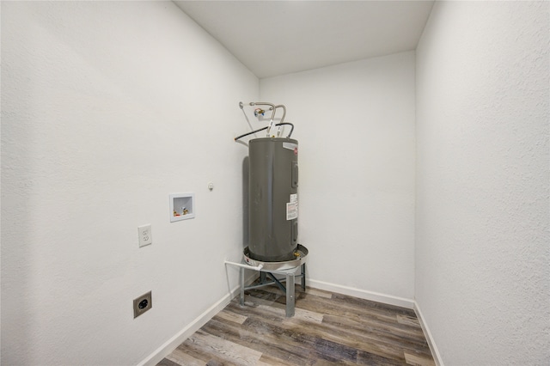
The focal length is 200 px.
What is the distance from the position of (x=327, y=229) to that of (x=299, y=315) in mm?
846

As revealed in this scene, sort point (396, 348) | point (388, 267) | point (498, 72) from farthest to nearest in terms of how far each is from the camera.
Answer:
point (388, 267) > point (396, 348) > point (498, 72)

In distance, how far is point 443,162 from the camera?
3.92 feet

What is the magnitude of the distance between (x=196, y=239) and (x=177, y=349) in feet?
2.44

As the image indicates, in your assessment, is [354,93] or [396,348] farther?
[354,93]

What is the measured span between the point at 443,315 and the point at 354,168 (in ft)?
4.17

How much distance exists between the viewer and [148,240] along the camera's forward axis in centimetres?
124

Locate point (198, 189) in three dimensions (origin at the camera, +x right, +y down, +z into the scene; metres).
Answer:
(-0.61, 0.05, 1.62)

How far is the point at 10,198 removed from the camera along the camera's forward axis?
761mm

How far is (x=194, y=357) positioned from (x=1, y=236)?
1230 millimetres

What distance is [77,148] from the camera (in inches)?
37.0

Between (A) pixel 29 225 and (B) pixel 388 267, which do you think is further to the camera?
(B) pixel 388 267

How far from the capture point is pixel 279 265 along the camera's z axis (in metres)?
1.74

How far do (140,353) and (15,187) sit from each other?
1.11 m

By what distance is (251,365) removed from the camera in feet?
4.23

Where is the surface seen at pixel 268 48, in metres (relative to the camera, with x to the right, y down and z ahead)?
(-0.06, -1.24, 1.87)

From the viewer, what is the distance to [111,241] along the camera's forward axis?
3.48 feet

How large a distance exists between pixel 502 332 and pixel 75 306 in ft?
5.64

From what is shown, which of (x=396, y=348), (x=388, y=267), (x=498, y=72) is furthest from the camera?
(x=388, y=267)

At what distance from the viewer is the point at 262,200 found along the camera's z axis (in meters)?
1.79

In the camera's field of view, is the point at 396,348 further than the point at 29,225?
Yes

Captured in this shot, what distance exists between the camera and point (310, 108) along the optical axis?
2207 millimetres

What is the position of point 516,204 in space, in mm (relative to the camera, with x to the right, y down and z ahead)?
(759, 66, 639)
